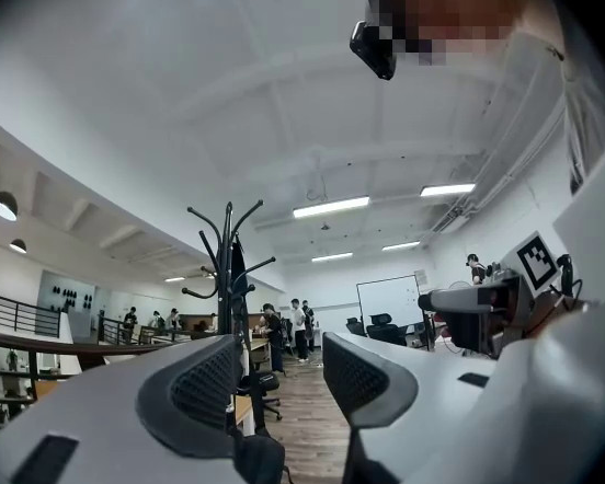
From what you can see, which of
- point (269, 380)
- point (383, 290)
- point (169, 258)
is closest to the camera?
point (269, 380)

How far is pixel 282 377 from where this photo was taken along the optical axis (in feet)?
8.842

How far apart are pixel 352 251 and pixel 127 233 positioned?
7072mm

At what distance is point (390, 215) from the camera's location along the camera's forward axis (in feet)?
14.440

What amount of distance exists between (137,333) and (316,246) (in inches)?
224.09

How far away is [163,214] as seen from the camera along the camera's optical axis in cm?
144.6

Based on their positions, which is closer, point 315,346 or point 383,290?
point 383,290

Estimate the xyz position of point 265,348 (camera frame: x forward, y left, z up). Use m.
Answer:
(3.229, 0.782, -2.411)

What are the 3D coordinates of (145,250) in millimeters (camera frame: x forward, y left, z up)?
(3911, 4956, -175)

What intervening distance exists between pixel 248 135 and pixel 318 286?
4855 millimetres

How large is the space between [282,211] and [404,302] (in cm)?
320.0

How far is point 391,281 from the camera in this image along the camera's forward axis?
9.764 ft

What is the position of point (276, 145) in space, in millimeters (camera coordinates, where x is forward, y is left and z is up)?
(2440, 377, 1555)

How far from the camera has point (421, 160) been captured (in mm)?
2904

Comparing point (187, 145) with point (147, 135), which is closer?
point (147, 135)

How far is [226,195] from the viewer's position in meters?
2.878

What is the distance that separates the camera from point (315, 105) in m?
1.986

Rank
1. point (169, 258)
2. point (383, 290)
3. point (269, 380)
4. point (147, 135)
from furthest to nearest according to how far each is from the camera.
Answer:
point (169, 258) → point (383, 290) → point (269, 380) → point (147, 135)

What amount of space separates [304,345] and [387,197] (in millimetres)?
4487

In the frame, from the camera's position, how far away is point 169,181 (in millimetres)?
1576

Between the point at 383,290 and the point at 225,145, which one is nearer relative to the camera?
the point at 225,145

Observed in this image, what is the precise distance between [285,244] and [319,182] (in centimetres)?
244.6

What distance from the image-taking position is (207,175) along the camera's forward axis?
7.807ft
